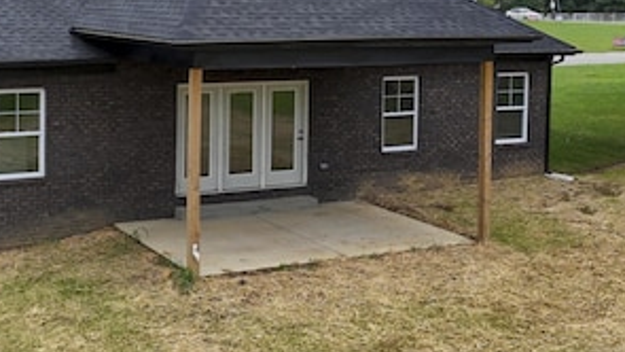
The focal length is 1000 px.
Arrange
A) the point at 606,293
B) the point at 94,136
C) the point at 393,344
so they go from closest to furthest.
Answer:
the point at 393,344, the point at 606,293, the point at 94,136

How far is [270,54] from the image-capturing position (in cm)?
1185

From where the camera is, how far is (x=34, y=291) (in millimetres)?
11121

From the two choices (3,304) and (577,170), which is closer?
(3,304)

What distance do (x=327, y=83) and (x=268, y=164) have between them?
1.64 metres

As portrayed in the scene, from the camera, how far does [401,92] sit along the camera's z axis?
16.9 m

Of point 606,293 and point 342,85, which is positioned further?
point 342,85

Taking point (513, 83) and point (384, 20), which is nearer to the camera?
point (384, 20)

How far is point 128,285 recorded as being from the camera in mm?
11241

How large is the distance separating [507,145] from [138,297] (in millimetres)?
10018

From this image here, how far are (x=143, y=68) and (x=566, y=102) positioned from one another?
62.4ft

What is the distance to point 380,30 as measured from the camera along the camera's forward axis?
12.6 metres

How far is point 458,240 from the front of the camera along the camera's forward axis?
13697 millimetres

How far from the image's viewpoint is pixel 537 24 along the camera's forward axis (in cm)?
7288

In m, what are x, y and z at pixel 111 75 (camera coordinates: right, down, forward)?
(-2.79, -1.39, 13.61)

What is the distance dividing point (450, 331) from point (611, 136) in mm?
15265

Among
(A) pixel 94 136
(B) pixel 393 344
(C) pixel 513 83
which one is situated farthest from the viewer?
(C) pixel 513 83

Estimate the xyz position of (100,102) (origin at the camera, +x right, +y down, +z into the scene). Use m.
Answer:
(-2.93, -1.01, 13.58)

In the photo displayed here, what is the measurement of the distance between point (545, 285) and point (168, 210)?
5.44 meters

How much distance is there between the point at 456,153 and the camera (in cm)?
1763

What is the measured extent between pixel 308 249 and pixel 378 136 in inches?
160

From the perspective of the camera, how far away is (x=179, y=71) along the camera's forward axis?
14234 mm

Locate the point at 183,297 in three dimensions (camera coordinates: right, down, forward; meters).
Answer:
(-1.39, 1.31, 10.74)
